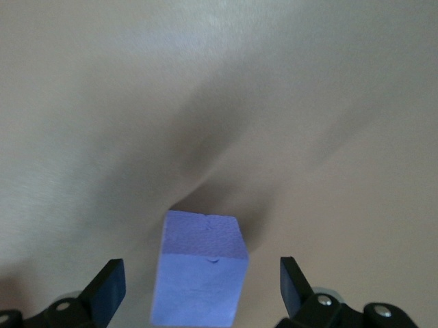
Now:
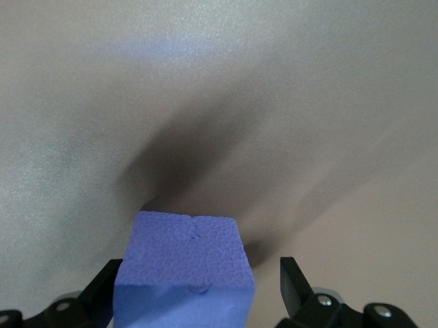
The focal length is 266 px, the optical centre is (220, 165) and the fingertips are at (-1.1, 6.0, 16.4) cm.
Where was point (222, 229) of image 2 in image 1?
[227, 224]
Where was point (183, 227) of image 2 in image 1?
[200, 221]
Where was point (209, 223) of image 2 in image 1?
[217, 219]
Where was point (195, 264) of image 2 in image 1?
[210, 244]
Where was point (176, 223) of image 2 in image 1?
[195, 219]
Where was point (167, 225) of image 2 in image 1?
[189, 220]
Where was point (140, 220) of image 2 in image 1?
[170, 216]
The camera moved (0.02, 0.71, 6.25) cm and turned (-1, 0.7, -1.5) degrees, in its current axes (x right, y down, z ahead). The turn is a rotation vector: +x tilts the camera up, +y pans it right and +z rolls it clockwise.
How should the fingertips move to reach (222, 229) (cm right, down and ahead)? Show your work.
In image 1: (227, 224)
Lens distortion: small
Without the rotation = (227, 224) rotated by (1, -0.7, 1.5) degrees = (222, 219)
Shift in y = 219 - 229 = -10 px
Pixels from centre = 219 - 165 = 54 px
Depth = (focal length * move down - pixels from centre * move ahead) / shift = (266 * 0.71 - 54 * 6.25) / (-10) = (188.86 - 337.5) / (-10) = -148.64 / (-10) = 14.9 cm
Right of the camera = (x - centre x) * depth / focal length = (222 - 220) * 14.9 / 266 = 0.1 cm
Down from the camera = (y - centre y) * depth / focal length = (229 - 165) * 14.9 / 266 = 3.6 cm
Offset = (right, down, depth) - fingertips = (0.1, 3.6, 14.9) - (-1.1, 6.0, 16.4) = (1.2, -2.4, -1.5) cm
Between the fingers? no
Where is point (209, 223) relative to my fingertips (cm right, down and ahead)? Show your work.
In image 1: (217, 219)
Lens distortion: small
Without the rotation = (217, 219) rotated by (1, -0.7, 1.5) degrees = (212, 214)
Shift in y = 214 - 223 = -9 px, too small to triangulate
Depth by eye ≈ 15.4 cm
Right of the camera = (x - centre x) * depth / focal length = (209 - 220) * 15.4 / 266 = -0.6 cm
Down from the camera = (y - centre y) * depth / focal length = (223 - 165) * 15.4 / 266 = 3.4 cm
Offset = (right, down, depth) - fingertips = (-0.6, 3.4, 15.4) - (-1.1, 6.0, 16.4) = (0.5, -2.6, -1.0) cm
Between the fingers? no
